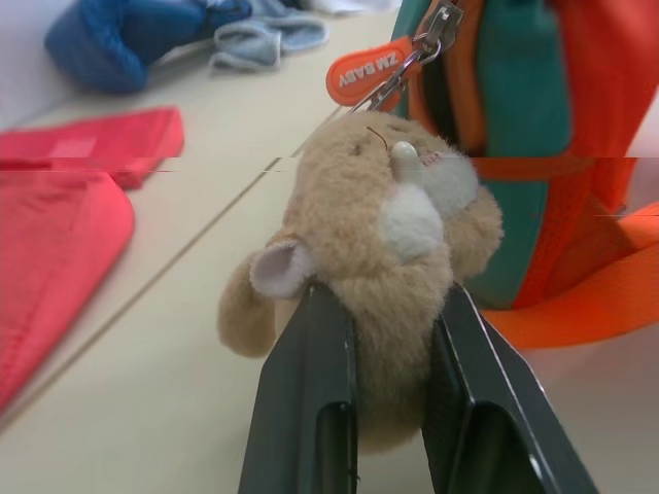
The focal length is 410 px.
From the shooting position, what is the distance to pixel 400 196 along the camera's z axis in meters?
0.08

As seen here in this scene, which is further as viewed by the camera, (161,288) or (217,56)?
(217,56)

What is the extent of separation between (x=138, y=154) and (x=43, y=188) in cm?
8.0

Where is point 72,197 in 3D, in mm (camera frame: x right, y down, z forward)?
(-187, -37, 293)

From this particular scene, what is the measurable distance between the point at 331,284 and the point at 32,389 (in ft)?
0.71

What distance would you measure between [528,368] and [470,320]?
0.01 m

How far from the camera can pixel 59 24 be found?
47.8 cm

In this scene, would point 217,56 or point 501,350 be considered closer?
point 501,350

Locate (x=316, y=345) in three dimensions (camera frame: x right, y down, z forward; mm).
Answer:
(-2, 15, 62)

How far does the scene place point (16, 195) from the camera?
29.5 centimetres

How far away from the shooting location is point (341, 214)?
0.266 ft

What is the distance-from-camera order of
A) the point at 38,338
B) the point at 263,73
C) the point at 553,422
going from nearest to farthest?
the point at 553,422 → the point at 38,338 → the point at 263,73

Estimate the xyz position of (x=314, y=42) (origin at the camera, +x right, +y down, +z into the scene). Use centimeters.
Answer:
(-1.9, -26.6, 52.1)

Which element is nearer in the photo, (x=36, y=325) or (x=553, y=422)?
(x=553, y=422)

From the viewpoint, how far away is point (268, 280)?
0.08 meters

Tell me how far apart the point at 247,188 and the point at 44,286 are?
0.15m

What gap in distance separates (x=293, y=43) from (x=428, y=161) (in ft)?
1.65

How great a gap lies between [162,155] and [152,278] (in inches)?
5.85

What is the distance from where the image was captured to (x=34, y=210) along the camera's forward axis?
284 mm

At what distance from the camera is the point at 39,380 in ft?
0.70

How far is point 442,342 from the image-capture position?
0.213 feet

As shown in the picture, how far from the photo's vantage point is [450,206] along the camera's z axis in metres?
0.10

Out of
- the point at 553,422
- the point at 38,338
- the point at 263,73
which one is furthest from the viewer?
the point at 263,73
